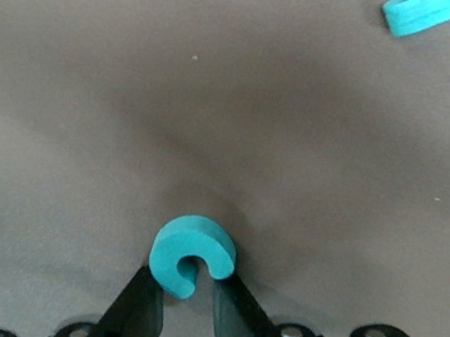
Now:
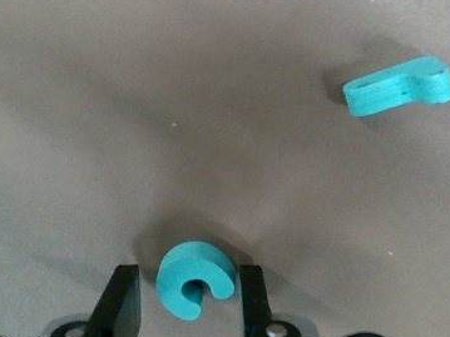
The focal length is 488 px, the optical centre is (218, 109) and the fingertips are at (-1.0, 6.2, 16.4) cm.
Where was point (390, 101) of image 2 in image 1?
[438, 15]
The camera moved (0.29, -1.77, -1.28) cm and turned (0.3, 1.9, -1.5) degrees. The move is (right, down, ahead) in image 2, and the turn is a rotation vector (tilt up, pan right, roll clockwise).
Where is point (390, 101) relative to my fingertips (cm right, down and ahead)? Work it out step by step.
In image 1: (438, 15)
Lens distortion: small
Without the rotation = (438, 15) rotated by (-0.3, -1.9, 1.5) degrees = (421, 24)
Disparity in y = 24 - 101 = -77 px
Pixels from centre = 24 - 109 = -85 px
Depth = (focal length · move down - pixels from centre · move ahead) / disparity = (488 · (-1.77) - (-85) · (-1.28)) / (-77) = (-863.76 - 108.8) / (-77) = -972.56 / (-77) = 12.6 cm
Right of the camera = (x - centre x) · depth / focal length = (390 - 218) · 12.6 / 488 = 4.4 cm
Down from the camera = (y - centre y) · depth / focal length = (101 - 109) · 12.6 / 488 = -0.2 cm
From the fingertips = (right, down, depth) - fingertips = (4.4, -0.2, 12.6) - (-1.0, 6.2, 16.4) = (5.4, -6.4, -3.8) cm
Between the fingers? no
